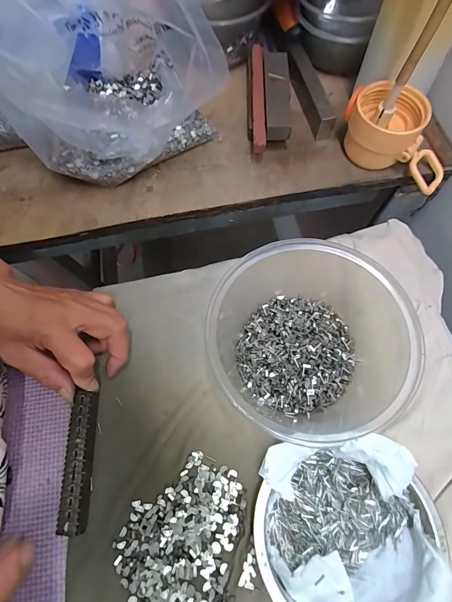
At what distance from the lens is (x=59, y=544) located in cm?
22.8

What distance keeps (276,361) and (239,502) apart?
10.9 centimetres

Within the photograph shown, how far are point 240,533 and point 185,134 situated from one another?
0.35 m

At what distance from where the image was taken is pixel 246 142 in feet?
1.10

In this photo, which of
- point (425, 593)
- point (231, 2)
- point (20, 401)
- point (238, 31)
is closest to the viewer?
point (425, 593)

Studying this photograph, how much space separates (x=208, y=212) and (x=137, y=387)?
0.18 m

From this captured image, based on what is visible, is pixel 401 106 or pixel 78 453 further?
pixel 401 106

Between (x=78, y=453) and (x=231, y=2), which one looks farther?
(x=231, y=2)

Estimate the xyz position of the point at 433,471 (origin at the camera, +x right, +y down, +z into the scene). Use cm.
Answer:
(16.1, 13.3, 24.3)

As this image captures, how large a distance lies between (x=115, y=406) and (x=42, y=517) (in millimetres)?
92

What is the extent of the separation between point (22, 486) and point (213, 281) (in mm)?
226

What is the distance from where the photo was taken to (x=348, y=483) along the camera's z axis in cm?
23.7

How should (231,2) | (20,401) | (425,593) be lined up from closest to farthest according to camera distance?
(425,593) < (20,401) < (231,2)

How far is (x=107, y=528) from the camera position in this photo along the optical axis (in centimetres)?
22.7

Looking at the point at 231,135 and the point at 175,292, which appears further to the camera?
the point at 231,135

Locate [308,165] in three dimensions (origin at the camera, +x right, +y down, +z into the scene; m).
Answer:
(0.083, -0.136, 0.317)

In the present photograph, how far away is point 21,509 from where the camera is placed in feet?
0.77

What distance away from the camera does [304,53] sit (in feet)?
1.12

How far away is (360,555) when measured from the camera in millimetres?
220

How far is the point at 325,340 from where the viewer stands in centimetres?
26.7

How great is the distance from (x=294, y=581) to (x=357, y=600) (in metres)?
0.05

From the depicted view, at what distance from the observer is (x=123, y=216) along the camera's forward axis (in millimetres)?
304

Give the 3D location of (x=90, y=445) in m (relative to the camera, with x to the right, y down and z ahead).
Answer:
(-0.103, 0.110, 0.239)
